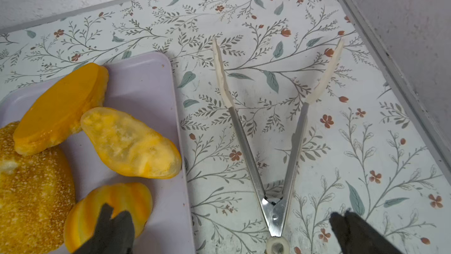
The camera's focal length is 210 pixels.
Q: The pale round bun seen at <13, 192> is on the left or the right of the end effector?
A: Left
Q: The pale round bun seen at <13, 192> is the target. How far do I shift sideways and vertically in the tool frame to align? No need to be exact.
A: 23 cm left, then 9 cm down
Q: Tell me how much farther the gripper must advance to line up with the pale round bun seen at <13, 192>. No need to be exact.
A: 10 cm
